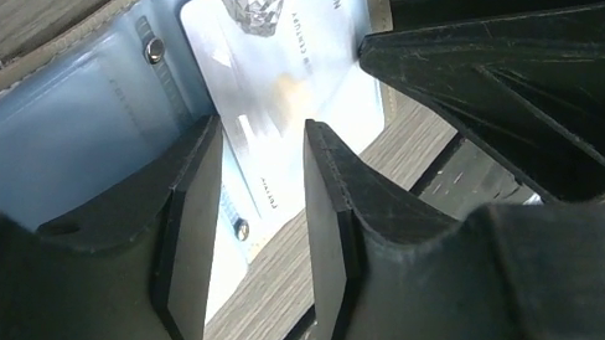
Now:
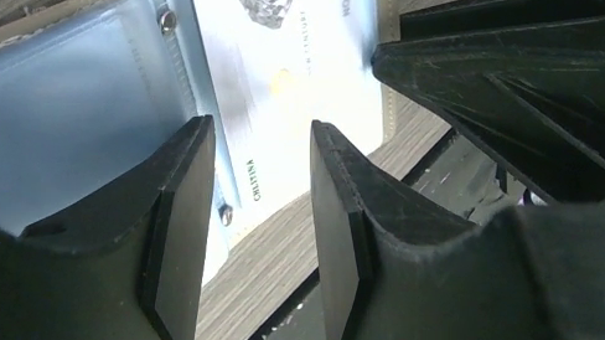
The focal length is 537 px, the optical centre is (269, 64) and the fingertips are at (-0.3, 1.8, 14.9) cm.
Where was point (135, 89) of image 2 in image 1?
[123, 129]
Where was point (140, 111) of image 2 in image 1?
[131, 148]
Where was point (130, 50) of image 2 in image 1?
[113, 90]
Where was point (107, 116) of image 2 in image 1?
[95, 163]
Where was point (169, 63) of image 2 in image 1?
[159, 93]
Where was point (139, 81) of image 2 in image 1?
[126, 120]
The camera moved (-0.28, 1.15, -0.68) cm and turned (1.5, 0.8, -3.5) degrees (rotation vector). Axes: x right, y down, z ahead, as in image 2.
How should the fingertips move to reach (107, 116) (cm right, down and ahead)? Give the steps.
Match in image 1: (95, 163)
Lens distortion: small
Without the rotation = (95, 163) rotated by (-1.5, -0.8, 3.5) degrees = (80, 167)
Shift in y = 167 - 116 = 51 px
Pixels from centre = 167 - 64 = 103 px
Depth = (focal length * move down - pixels from centre * move ahead) / shift = (537 * 1.15 - 103 * (-0.68)) / 51 = (617.55 - (-70.04)) / 51 = 687.59 / 51 = 13.5 cm
Right of the camera = (x - centre x) * depth / focal length = (107 - 269) * 13.5 / 537 = -4.1 cm
Down from the camera = (y - centre y) * depth / focal length = (116 - 64) * 13.5 / 537 = 1.3 cm
Offset = (right, down, depth) - fingertips = (-4.1, 1.3, 13.5) - (-0.3, 1.8, 14.9) = (-3.8, -0.5, -1.4) cm
If I closed now, would that point be between the fingertips? maybe
